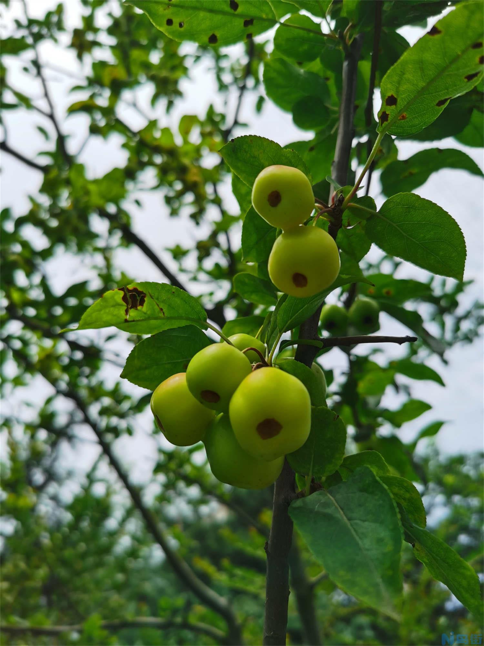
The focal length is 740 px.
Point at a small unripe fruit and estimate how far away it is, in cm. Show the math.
Position in the image: (270, 413)
Edge pixels: (269, 460), (271, 367)
Span in the image = sqrt((271 - 269)^2 + (460 - 367)^2) = 93 px
Physical span ≈ 2.6 cm
Depth = focal length * physical span / span in the image = 740 * 2.6 / 93 = 20.7 cm
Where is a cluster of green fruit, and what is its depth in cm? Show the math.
Position in the image: (240, 410)
Edge pixels: (166, 379), (303, 442)
Span in the image = sqrt((303 - 166)^2 + (442 - 379)^2) = 151 px
Physical span ≈ 4.5 cm
Depth = focal length * physical span / span in the image = 740 * 4.5 / 151 = 22.1 cm
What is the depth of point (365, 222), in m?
0.257
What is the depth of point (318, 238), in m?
0.221
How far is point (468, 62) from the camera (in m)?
0.223
